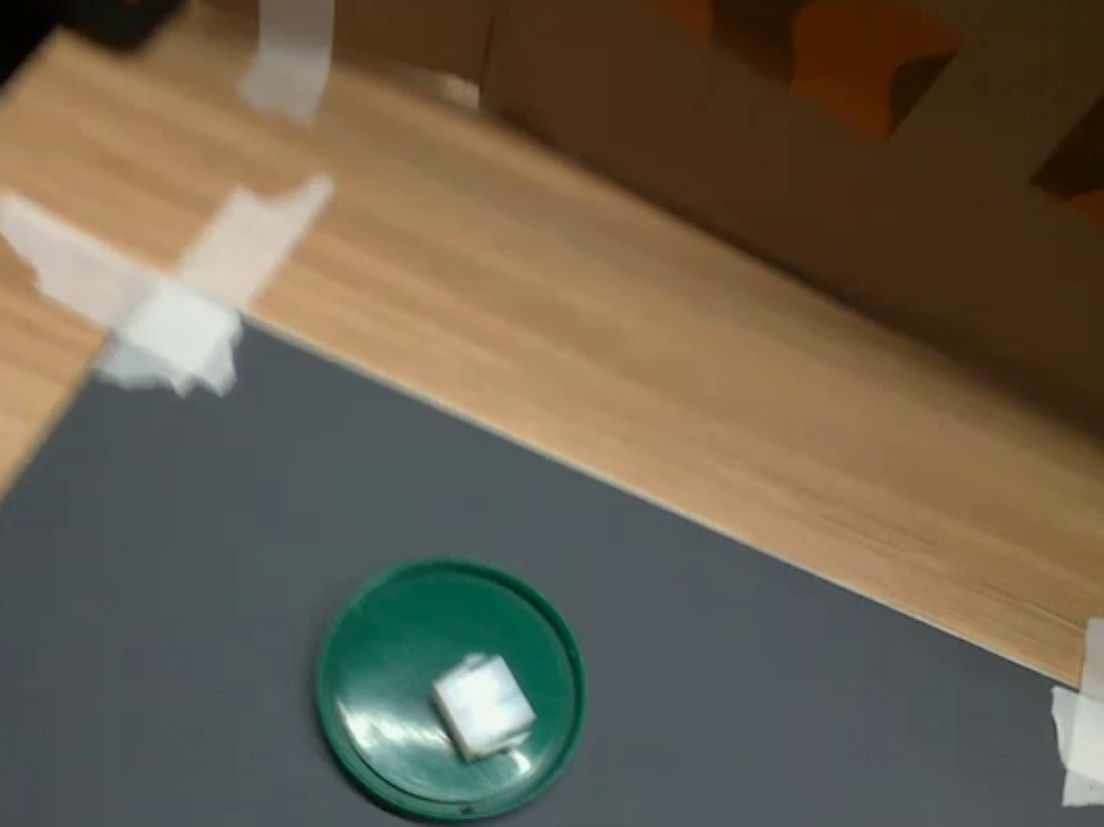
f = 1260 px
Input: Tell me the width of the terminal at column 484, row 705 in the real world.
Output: 1.1 inches
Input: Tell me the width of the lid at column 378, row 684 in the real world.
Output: 3.5 inches
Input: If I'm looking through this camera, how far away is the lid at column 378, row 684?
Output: 16.2 inches
